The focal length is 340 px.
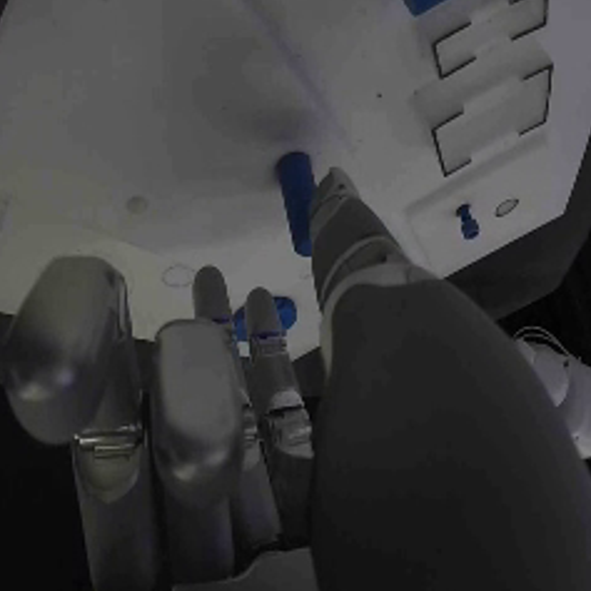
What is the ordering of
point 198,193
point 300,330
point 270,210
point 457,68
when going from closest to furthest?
1. point 457,68
2. point 198,193
3. point 270,210
4. point 300,330

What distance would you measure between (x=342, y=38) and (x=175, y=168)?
80mm

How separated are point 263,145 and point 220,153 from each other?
0.02m

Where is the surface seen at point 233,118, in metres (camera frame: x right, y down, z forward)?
(-0.025, -0.056, 0.128)

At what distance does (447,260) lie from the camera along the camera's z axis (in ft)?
1.03

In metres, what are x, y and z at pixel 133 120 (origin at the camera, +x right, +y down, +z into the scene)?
(-0.060, -0.052, 0.114)

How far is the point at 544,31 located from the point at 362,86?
99 millimetres

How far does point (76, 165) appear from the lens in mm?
118

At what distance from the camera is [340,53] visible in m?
0.13

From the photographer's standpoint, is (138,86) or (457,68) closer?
(138,86)

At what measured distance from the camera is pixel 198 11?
0.300 feet

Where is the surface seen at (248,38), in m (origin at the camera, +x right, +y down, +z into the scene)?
(-0.018, -0.070, 0.104)

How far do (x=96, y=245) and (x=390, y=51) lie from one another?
0.17m

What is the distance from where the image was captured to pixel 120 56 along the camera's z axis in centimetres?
9.4

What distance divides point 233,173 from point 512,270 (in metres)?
0.43

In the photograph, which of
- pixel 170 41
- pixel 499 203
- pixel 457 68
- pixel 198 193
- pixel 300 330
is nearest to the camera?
pixel 170 41

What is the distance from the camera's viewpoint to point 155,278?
21.6cm

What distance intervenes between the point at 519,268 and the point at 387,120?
380 mm

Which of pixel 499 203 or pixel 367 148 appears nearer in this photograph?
pixel 367 148

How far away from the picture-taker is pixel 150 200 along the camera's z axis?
0.15m

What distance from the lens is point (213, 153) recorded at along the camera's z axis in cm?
13.8

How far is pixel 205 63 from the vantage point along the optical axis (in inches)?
4.18

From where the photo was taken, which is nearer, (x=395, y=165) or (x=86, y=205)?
(x=86, y=205)
